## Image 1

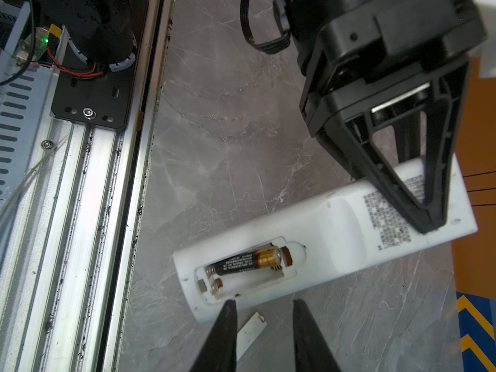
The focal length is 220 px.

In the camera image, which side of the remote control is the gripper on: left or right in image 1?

left

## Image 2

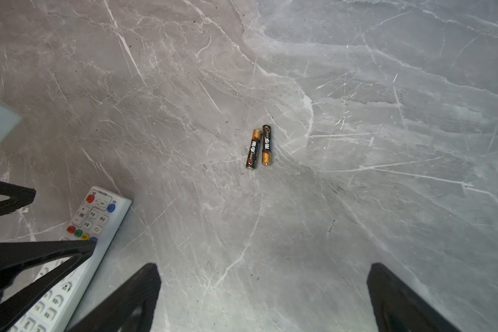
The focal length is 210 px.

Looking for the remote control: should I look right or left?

left

